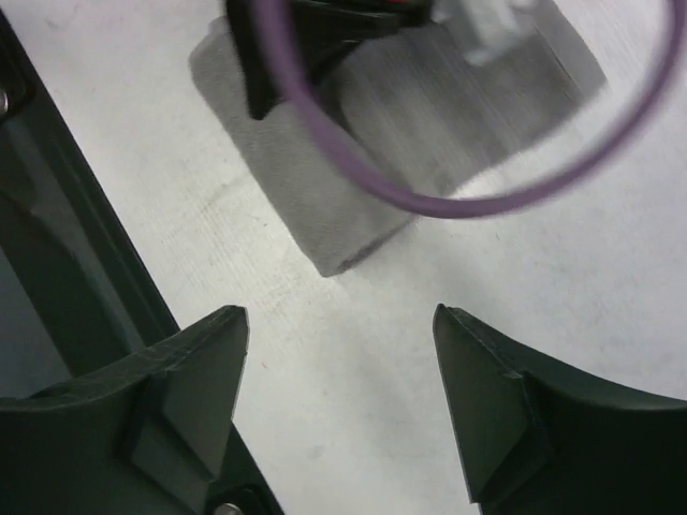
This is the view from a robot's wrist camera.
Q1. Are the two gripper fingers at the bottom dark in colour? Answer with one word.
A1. Yes

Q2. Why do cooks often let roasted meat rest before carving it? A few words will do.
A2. So it keeps its juices

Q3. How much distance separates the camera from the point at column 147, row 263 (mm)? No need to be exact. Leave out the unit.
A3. 383

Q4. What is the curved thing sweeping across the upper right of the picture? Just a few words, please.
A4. A blurry purple ring or loop

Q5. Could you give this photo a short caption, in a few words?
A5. Robot gripper above a pale work surface

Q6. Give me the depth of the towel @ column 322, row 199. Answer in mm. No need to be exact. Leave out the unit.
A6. 275

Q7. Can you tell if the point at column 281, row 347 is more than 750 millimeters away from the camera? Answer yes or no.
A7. no

